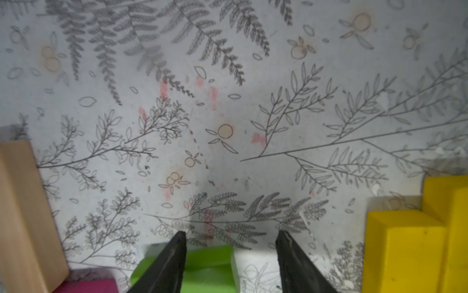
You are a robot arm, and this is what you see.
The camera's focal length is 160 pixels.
Aiming the end effector at the yellow block at [405, 236] requires, in the camera image, a move up.
Compared with the fingertips, the green block at [210, 273] sits off to the side by 0.013 m left.
The TCP must translate sideways to align with the yellow block at [405, 236], by 0.089 m right.
The green block at [210, 273] sits 0.092 m from the camera.
The tool-frame vertical offset from the gripper line to the green block at [210, 273] comes out to 0.013 m down.
The yellow block at [405, 236] lies at roughly 0.085 m from the camera.
